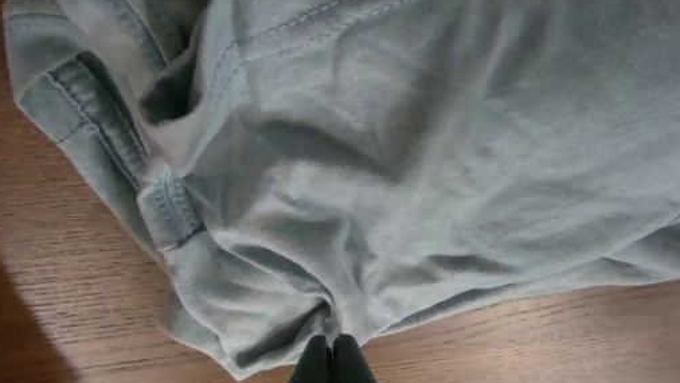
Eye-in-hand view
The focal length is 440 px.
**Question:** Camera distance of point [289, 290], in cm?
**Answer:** Close to 14.4 centimetres.

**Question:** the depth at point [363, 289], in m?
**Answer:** That's 0.150 metres.

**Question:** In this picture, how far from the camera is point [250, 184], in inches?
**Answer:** It's 4.9 inches away.

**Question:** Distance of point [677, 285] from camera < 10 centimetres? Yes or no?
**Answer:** No

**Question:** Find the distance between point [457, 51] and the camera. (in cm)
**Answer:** About 10.9 centimetres.

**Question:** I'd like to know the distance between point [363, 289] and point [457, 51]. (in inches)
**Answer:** I'd say 3.2 inches.

